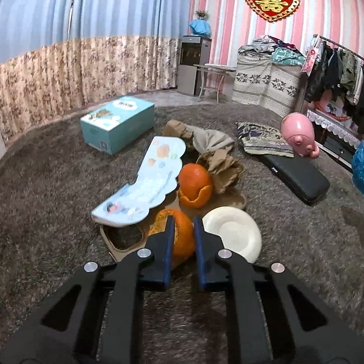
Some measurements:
closest between the black case at (298, 176) and the surface at (182, 33):
black case at (298, 176)
the shaggy brown rug at (43, 196) observed depth (m):
0.163
distance between the black case at (298, 176) and the shaggy brown rug at (43, 196) (m):
0.347
